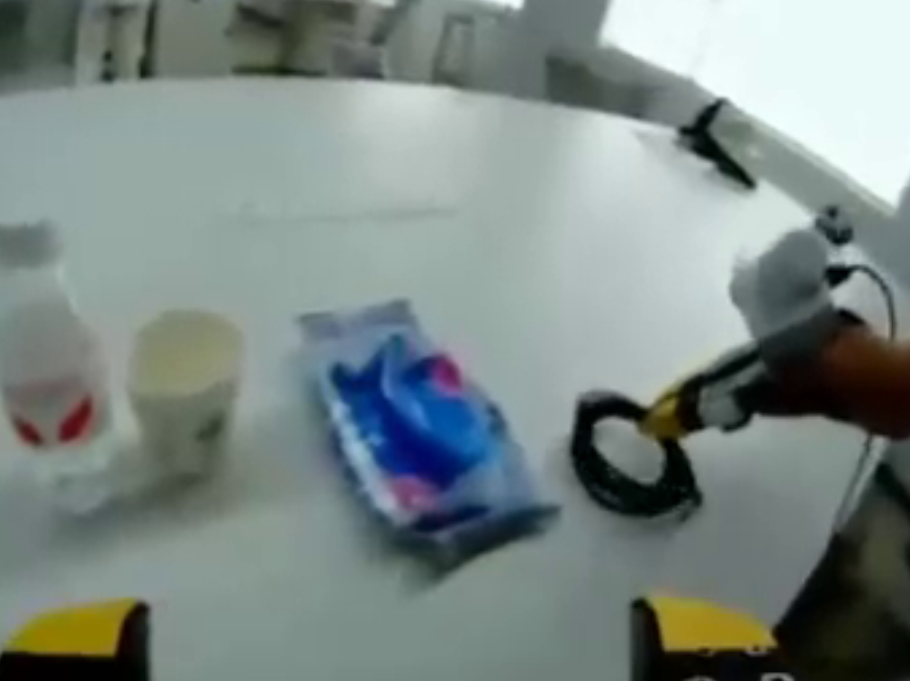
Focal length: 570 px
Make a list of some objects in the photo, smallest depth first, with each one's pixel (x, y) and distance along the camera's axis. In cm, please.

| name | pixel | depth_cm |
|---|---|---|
| paper cup | [184, 366] | 29.6 |
| blue plastic packet | [425, 449] | 34.3 |
| black cable coil | [676, 490] | 38.3 |

